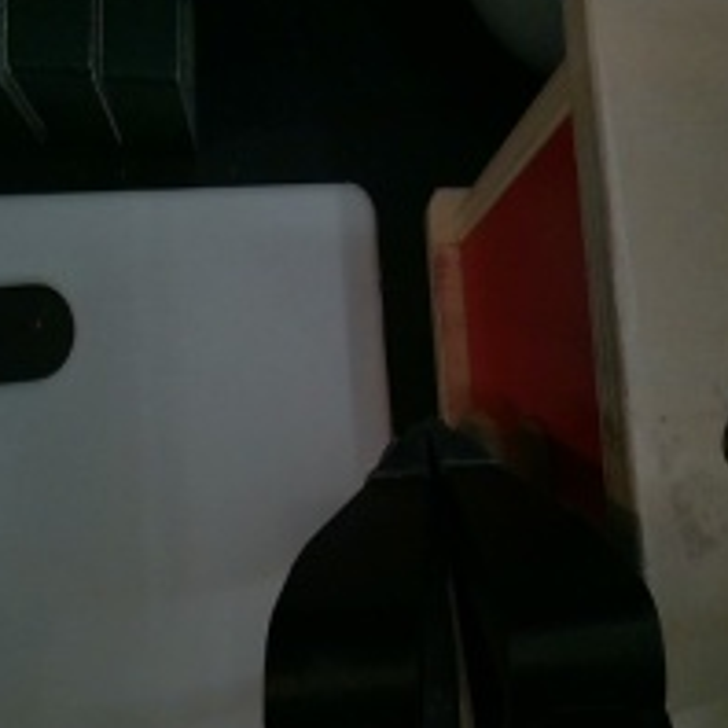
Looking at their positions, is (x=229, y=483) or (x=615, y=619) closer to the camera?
(x=615, y=619)

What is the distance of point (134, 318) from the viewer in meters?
0.184

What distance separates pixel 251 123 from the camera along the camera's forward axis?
20.1 cm

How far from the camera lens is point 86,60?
6.54 inches

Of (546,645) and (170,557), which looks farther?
(170,557)

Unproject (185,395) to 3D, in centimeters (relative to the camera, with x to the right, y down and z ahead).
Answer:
(-5.6, 0.7, 18.4)

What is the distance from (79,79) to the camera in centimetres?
16.8

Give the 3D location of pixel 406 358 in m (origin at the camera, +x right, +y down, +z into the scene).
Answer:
(0.015, -0.001, 0.199)

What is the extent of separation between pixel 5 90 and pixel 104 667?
127 millimetres

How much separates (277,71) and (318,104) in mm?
16

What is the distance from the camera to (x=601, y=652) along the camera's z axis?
0.068 meters

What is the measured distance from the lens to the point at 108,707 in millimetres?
169

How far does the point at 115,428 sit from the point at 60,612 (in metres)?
0.042

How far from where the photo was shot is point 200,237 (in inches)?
7.52

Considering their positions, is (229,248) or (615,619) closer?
(615,619)

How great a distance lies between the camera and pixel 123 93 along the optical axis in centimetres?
17.4

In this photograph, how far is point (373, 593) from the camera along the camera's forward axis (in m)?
0.077

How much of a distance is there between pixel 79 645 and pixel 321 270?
11.3 centimetres

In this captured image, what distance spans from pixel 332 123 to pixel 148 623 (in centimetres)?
13.7

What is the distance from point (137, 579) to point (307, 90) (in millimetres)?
134

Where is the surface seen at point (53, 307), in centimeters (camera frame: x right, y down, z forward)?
(-9.5, -1.3, 18.1)
